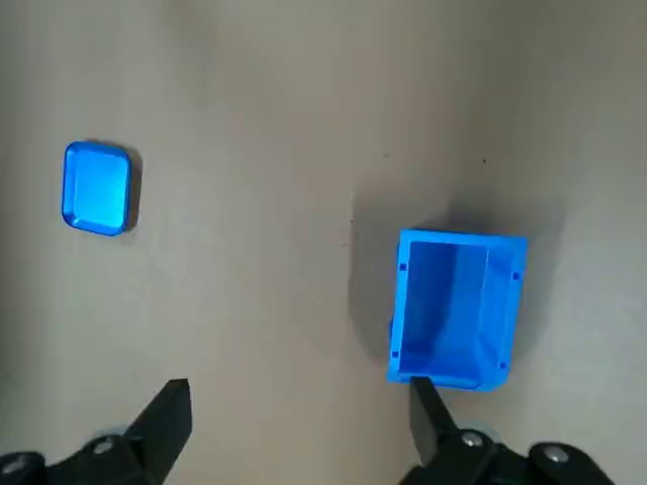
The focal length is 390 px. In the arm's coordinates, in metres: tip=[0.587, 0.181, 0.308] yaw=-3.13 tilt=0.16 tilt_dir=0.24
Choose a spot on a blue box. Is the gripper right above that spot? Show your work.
Blue box: at (455, 308)
Spot straight below the gripper: (359, 251)
Offset right in the picture ≈ 0.109 m
Offset up in the picture ≈ -0.063 m
Picture right, in the arm's axes = (cos(yaw), sin(yaw)) = (cos(-3.13), sin(-3.13)) = (-1.000, -0.012)
Picture up, in the arm's axes = (-sin(yaw), cos(yaw)) = (0.012, -1.000)
Move = offset right × picture right + offset up × picture up = 0.109 × (-1.000, -0.012) + (-0.063) × (0.012, -1.000) = (-0.110, 0.062) m
Goal = tip + move = (0.587, 0.181) + (-0.110, 0.062) = (0.477, 0.243) m
Distance to move = √((-0.110)² + 0.062²) = 0.126 m
Lined up (within 0.02 m)? 0.126 ≥ 0.02, so no
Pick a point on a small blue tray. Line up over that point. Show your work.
Small blue tray: at (97, 189)
Spot straight below the gripper: (359, 251)
Offset right in the picture ≈ -0.323 m
Offset up in the picture ≈ 0.074 m
Picture right, in the arm's axes = (cos(yaw), sin(yaw)) = (cos(-3.13), sin(-3.13)) = (-1.000, -0.012)
Picture up, in the arm's axes = (-sin(yaw), cos(yaw)) = (0.012, -1.000)
Move = offset right × picture right + offset up × picture up = -0.323 × (-1.000, -0.012) + 0.074 × (0.012, -1.000) = (0.324, -0.070) m
Goal = tip + move = (0.587, 0.181) + (0.324, -0.070) = (0.911, 0.111) m
Distance to move = √(0.324² + (-0.070)²) = 0.331 m
Lined up to begin with (within 0.02 m)? 0.331 ≥ 0.02, so no
